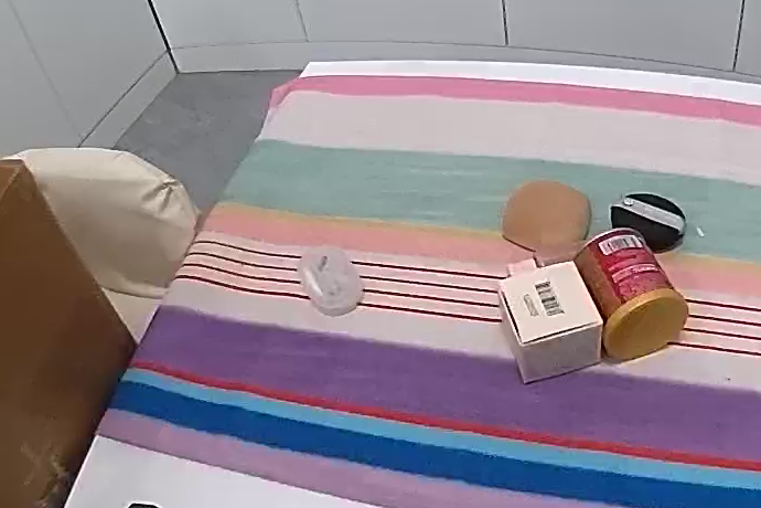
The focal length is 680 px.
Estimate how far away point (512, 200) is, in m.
0.51
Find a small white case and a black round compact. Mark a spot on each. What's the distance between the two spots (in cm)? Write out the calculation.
Small white case: at (330, 283), depth: about 47.4 cm
Black round compact: at (655, 219), depth: about 47.3 cm
Offset across the image: about 23.7 cm
Depth offset = 47.4 - 47.3 = 0.1 cm
Distance = sqrt(offset across the image^2 + depth offset^2) = sqrt(23.7^2 + 0.1^2) = 23.7 cm
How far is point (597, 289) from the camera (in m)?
0.41
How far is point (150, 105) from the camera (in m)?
1.56
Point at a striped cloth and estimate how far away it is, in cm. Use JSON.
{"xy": [565, 399], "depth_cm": 41.3}
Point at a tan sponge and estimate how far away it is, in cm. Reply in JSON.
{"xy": [545, 211], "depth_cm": 49.1}
